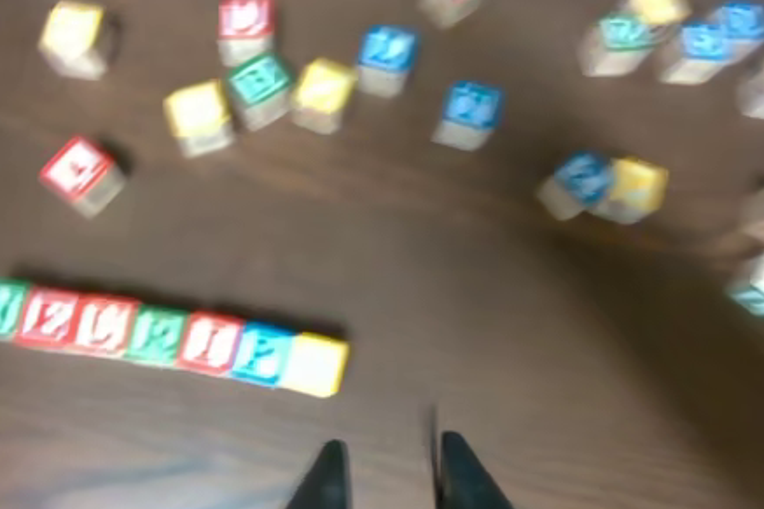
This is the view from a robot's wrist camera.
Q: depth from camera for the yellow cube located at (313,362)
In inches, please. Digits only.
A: 12.9
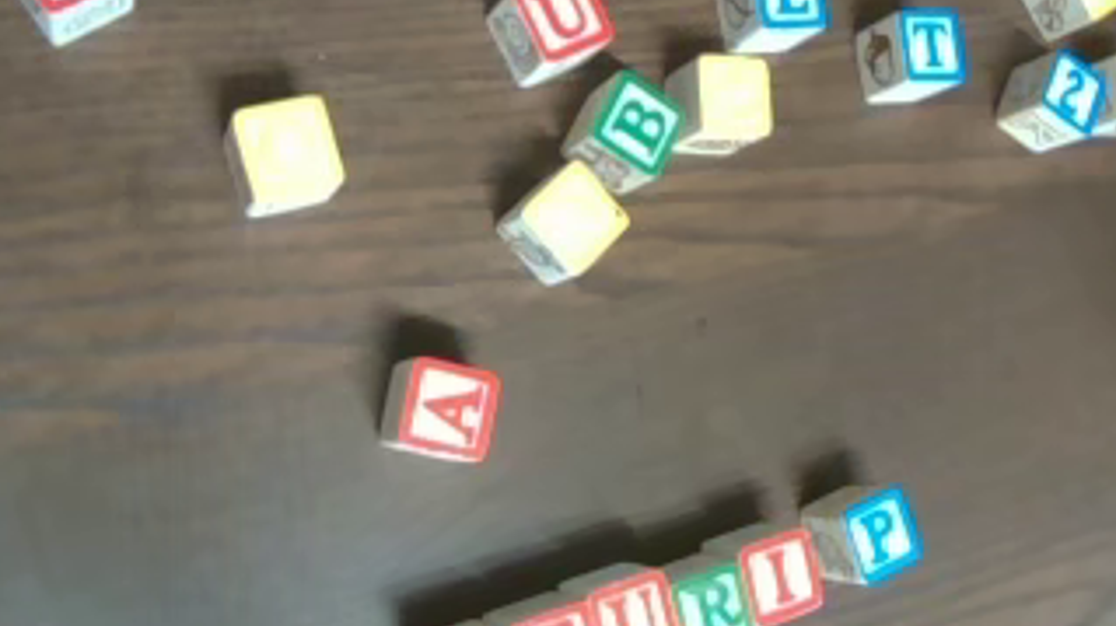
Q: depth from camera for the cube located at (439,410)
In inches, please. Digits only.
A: 14.8
